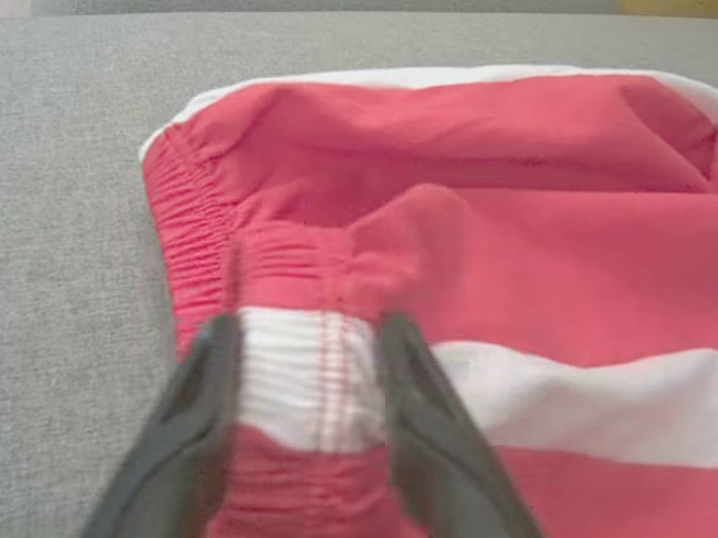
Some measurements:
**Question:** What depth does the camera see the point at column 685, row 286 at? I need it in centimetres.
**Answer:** The point at column 685, row 286 sits about 16.5 centimetres away.

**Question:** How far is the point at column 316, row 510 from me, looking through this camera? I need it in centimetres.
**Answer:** The point at column 316, row 510 sits about 9.8 centimetres away.

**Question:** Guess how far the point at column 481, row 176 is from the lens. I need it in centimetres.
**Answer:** Depth: 16.9 centimetres.

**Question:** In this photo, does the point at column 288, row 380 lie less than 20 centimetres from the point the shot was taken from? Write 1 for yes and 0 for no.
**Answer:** 1

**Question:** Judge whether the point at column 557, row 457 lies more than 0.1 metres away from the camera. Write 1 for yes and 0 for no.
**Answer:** 1

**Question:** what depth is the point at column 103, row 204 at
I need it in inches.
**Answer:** Approximately 7.7 inches.

